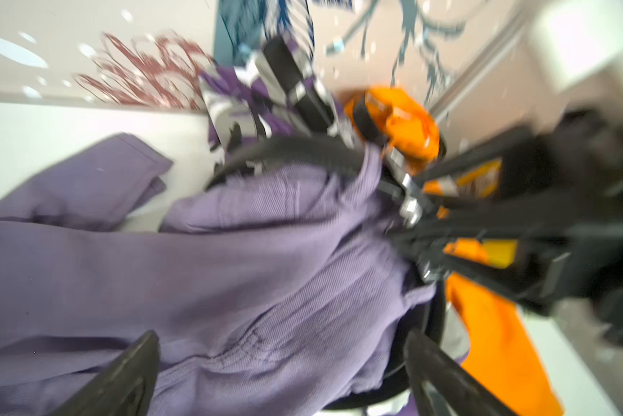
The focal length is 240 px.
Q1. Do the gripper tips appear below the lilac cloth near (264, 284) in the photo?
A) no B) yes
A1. B

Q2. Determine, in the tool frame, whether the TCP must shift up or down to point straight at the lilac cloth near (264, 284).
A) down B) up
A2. A

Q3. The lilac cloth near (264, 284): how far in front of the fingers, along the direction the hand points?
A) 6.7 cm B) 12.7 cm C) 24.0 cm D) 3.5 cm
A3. A

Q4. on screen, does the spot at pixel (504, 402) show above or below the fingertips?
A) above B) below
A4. B

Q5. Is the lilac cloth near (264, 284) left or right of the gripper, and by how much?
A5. left 1.2 cm

